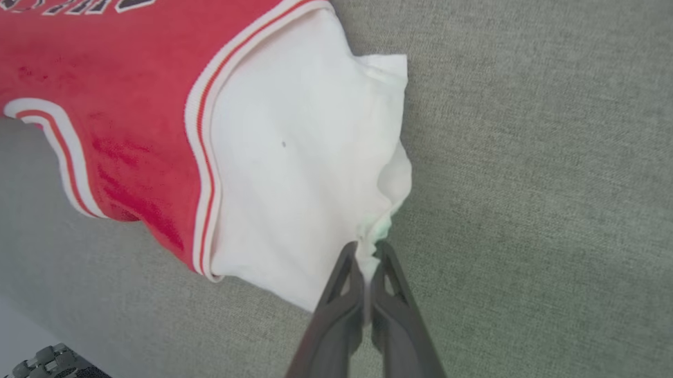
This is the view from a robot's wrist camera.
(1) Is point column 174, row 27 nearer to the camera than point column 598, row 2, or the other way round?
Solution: point column 598, row 2
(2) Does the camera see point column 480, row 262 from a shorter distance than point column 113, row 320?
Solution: yes
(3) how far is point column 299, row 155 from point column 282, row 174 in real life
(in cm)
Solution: 1.1 centimeters
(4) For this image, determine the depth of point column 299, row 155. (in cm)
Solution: 14.2 centimeters
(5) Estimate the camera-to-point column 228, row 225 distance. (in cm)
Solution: 15.7 centimeters
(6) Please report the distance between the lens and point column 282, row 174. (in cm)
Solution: 14.2 centimeters
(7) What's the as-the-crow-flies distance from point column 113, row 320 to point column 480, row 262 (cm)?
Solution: 20.8 centimeters
